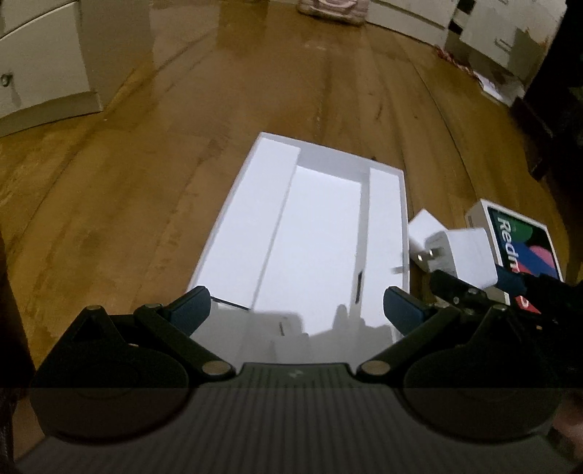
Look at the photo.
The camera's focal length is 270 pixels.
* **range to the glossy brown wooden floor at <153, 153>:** 29.7 centimeters
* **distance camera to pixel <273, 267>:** 24.4 centimeters
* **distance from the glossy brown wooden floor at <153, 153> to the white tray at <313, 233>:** 22.3 centimeters
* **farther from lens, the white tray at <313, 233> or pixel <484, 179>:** Pixel <484, 179>
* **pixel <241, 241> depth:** 22.0 centimeters
